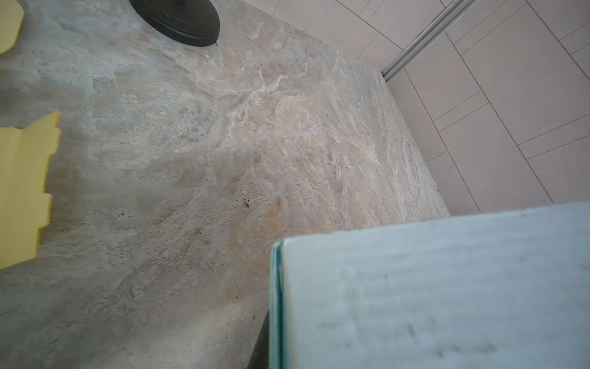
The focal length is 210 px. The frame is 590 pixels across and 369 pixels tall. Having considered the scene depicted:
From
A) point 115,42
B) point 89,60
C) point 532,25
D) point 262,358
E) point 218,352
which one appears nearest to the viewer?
point 262,358

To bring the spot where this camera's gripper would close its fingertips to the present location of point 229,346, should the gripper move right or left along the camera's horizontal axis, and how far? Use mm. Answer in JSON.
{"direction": "left", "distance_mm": 48}

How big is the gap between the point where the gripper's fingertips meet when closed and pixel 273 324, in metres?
0.036

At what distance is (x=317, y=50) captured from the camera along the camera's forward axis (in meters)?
0.492

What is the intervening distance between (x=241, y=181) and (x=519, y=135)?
27.07 inches

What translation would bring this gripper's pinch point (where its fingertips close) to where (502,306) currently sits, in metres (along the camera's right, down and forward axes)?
(0.052, -0.027, -0.045)

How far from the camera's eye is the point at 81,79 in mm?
196

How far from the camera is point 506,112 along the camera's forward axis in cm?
51.9

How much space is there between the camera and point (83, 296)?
14.5cm

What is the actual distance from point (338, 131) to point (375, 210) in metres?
0.160

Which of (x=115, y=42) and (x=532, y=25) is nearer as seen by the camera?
(x=115, y=42)

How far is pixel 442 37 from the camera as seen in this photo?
2.012 feet

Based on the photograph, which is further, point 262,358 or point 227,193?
point 227,193

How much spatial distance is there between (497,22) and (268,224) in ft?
2.513

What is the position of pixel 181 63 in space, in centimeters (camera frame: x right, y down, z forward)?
(-13.3, -15.9, 26.6)

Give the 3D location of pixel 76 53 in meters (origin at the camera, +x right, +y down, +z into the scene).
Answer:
(-0.204, -0.132, 0.202)

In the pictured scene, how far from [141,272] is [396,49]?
84.3cm

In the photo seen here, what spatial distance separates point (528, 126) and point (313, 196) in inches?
23.21

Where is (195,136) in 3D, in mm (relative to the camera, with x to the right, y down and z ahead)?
(-103, -64, 239)

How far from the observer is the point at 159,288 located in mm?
170

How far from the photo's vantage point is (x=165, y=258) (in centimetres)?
18.0

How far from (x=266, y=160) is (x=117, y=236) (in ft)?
0.577

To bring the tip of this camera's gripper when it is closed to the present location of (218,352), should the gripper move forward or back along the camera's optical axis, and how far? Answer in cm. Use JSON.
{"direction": "forward", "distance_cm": 8.2}

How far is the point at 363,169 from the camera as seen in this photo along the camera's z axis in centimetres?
41.0

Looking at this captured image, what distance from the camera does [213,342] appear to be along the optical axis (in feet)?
0.578

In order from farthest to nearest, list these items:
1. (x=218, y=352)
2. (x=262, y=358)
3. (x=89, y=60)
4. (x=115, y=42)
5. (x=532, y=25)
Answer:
1. (x=532, y=25)
2. (x=115, y=42)
3. (x=89, y=60)
4. (x=218, y=352)
5. (x=262, y=358)

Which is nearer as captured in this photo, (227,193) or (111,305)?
(111,305)
